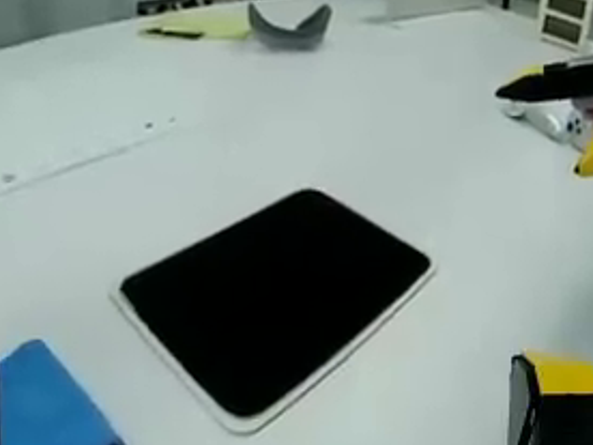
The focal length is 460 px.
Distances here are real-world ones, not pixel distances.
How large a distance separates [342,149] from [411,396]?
1.091ft

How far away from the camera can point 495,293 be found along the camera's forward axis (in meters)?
0.375

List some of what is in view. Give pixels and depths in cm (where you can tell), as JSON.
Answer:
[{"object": "folded blue cloth", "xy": [48, 424], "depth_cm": 22.8}, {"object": "dark rectangular mirror", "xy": [276, 297]}, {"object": "white table", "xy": [65, 173], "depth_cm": 46.3}]

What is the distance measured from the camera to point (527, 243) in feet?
1.415

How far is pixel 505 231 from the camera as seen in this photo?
17.56 inches

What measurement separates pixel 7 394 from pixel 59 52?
78.7 centimetres

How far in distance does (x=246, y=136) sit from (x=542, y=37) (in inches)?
47.60

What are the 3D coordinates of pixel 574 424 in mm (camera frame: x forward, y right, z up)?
(74, 58, -43)

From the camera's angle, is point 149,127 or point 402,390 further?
point 149,127

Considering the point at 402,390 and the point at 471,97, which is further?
the point at 471,97

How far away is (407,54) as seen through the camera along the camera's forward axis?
900 millimetres

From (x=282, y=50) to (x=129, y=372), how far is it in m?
0.729

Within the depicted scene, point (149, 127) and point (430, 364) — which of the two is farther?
point (149, 127)

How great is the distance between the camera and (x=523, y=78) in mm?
335

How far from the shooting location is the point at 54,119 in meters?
0.560

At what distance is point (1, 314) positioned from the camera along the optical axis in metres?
0.302

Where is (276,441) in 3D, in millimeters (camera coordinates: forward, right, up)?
(261, -9, -138)

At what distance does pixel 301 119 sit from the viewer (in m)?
0.610
